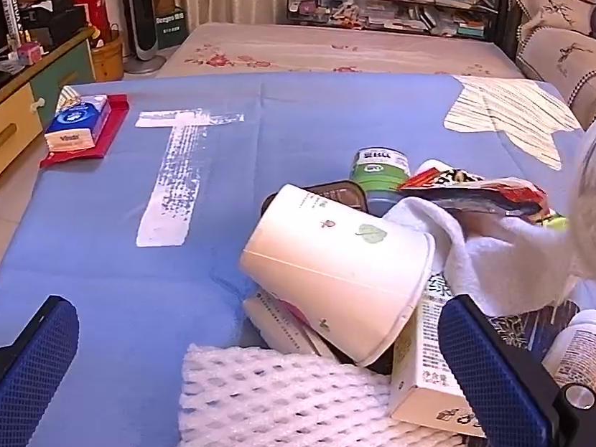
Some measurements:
1. If the robot pushed the white paper cup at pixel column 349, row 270 sideways toward the small white bottle at pixel column 584, row 351, would it push to the right or left, as seen by the camera?
right
2. Would choosing the white paper cup be an error if the request was for whichever of the white paper cup and the small white bottle at pixel column 584, row 351 is further left in the image?
no
3. Cropping slivers off the image's lower edge, which object is lost sooner, the white paper cup or the small white bottle at pixel column 584, row 351?
the small white bottle
